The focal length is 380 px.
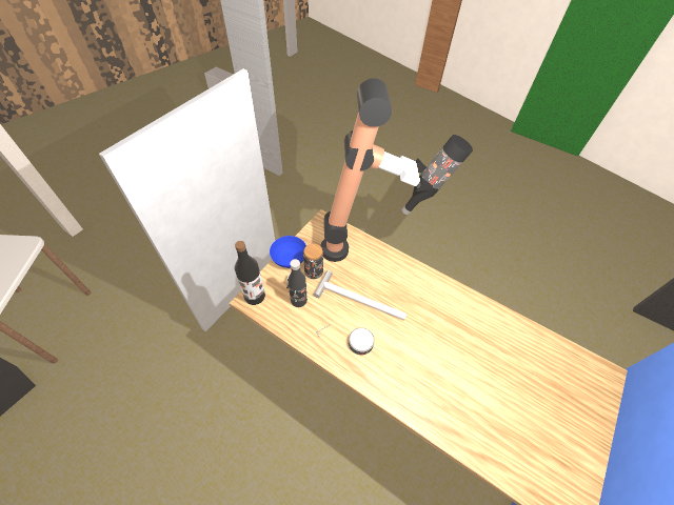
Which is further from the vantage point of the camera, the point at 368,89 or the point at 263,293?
the point at 263,293

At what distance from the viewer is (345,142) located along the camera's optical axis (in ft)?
3.670

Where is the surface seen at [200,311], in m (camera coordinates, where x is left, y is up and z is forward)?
(0.656, -0.286, 1.817)

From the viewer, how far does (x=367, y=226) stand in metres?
2.404

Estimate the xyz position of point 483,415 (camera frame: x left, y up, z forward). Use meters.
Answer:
(-0.444, -0.491, 1.141)

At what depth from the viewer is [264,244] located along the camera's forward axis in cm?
203.3

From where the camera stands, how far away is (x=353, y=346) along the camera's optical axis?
4.012 feet

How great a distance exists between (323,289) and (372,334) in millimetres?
244

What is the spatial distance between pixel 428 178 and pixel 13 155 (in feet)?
6.472

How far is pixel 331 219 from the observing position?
1320 millimetres

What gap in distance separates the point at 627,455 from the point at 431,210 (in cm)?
170.9

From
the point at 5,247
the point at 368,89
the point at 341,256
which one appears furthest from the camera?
the point at 5,247

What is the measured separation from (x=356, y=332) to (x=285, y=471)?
0.782 metres

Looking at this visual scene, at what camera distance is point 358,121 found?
101.3 centimetres

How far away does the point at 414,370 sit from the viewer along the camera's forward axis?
121.6 cm

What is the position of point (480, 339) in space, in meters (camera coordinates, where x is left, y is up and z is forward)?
(-0.490, -0.296, 1.288)

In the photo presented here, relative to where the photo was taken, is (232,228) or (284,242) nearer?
(284,242)

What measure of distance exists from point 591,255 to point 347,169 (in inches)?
76.85

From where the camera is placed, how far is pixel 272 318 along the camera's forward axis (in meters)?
1.313

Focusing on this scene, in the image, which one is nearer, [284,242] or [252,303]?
[252,303]

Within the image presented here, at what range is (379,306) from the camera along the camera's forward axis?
1.325m

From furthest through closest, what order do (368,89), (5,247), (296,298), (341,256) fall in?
(5,247) → (341,256) → (296,298) → (368,89)

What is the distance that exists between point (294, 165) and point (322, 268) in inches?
60.11
